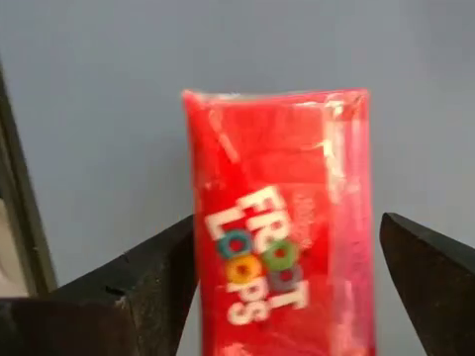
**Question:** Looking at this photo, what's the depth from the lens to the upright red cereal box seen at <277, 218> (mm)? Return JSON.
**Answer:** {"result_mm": 72}

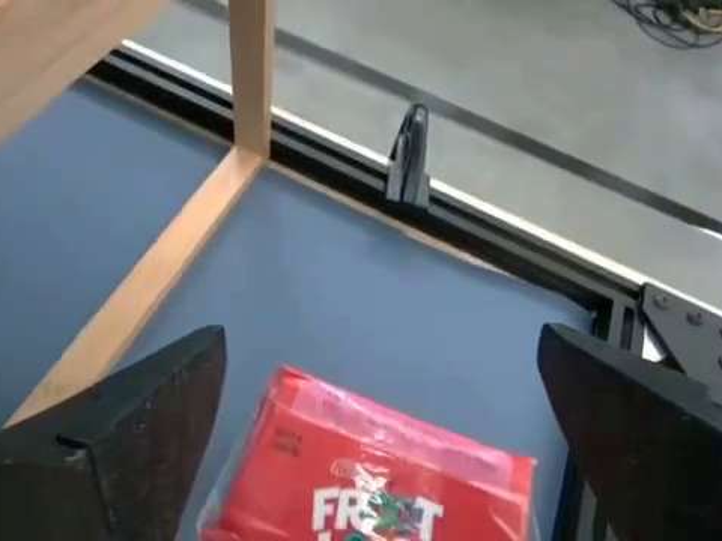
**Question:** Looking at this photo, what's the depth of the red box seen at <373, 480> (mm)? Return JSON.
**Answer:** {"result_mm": 112}

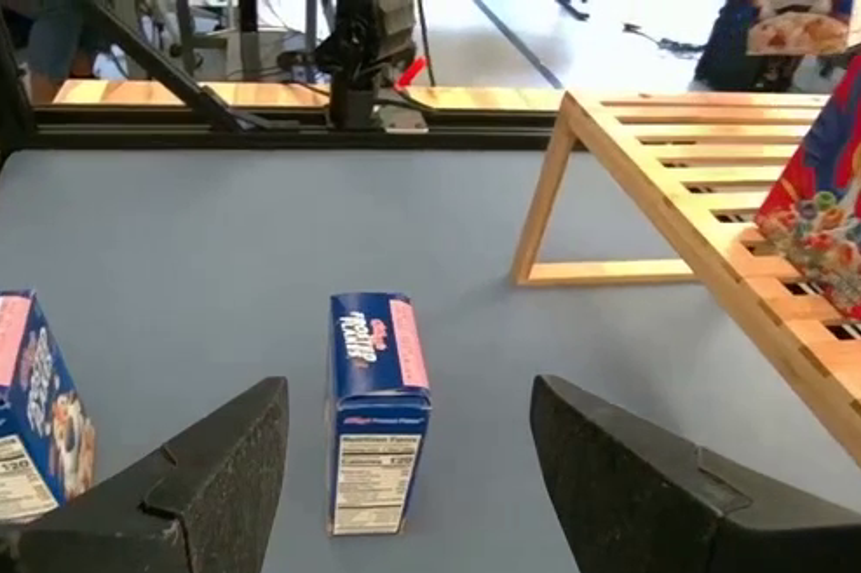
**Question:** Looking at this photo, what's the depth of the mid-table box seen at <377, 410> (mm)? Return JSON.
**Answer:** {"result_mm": 243}

